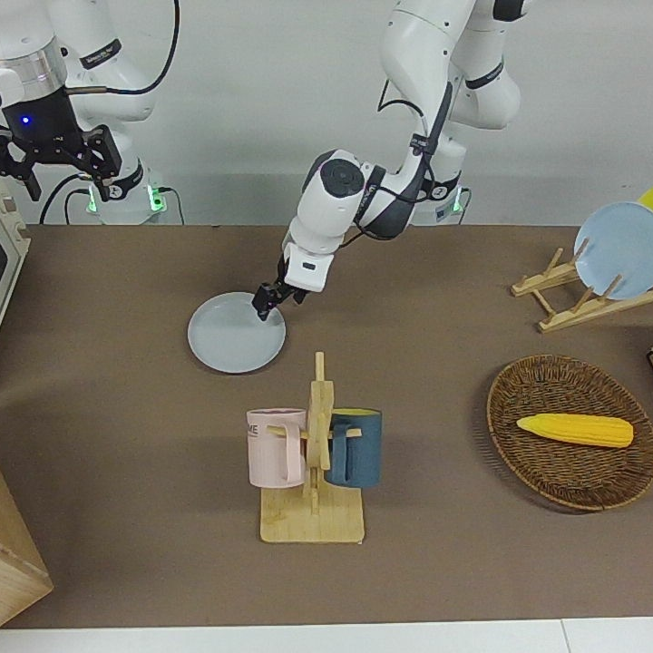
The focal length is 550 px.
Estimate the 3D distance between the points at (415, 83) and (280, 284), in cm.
38.9
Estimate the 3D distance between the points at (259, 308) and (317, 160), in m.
0.279
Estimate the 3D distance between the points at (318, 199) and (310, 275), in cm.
12.9
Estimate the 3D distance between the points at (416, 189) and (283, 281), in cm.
27.3
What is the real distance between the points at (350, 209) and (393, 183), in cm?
11.2
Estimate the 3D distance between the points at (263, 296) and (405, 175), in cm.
31.5
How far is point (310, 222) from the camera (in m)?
0.858
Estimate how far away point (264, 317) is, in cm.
105.7
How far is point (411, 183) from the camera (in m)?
0.890
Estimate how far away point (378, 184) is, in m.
0.893
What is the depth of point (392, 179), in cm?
90.4
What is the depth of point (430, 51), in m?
0.815
